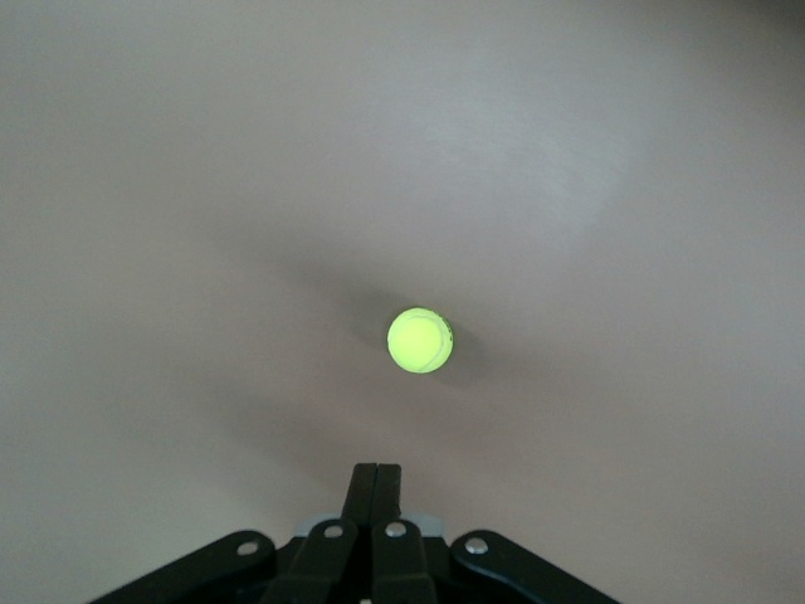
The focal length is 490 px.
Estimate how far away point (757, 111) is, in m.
0.458
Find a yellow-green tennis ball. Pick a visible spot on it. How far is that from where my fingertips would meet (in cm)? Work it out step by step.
Where the fingertips would meet: pixel (375, 491), depth ≈ 16.4 cm
Yellow-green tennis ball: pixel (420, 334), depth ≈ 45.2 cm
Forward = object depth - fingertip depth = 45.2 - 16.4 = 28.8 cm
Right of the fingertips ≈ 2.4 cm
Down from the fingertips ≈ -3.8 cm
Straight-line distance = √(forward² + right² + down²) = √(28.8² + 2.4² + (-3.8)²) = 29.1 cm
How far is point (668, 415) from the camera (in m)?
0.522
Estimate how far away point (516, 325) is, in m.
0.519
